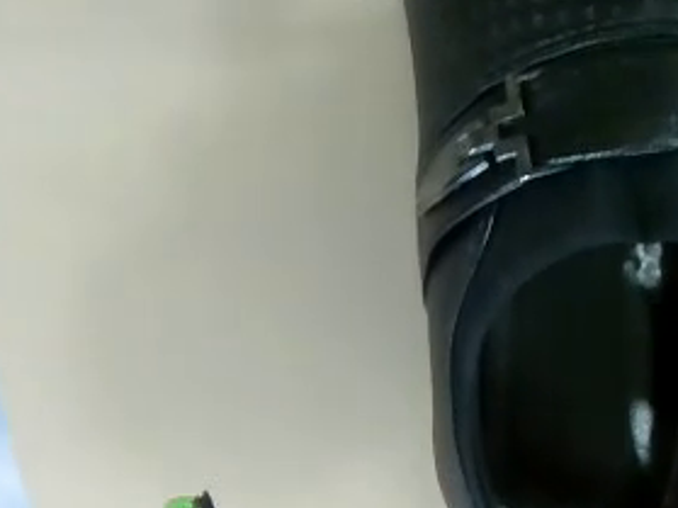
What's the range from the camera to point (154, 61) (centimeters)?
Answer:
Roughly 23.8 cm from the viewpoint.
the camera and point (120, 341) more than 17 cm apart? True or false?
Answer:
True.
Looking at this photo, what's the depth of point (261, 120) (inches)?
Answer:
It's roughly 9.5 in from the lens.
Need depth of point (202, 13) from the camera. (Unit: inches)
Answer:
I'd estimate 9.1 in.
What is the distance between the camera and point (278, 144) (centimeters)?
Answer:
It's roughly 24.5 cm from the lens.
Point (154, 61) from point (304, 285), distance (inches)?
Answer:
Around 3.1 in, point to point.
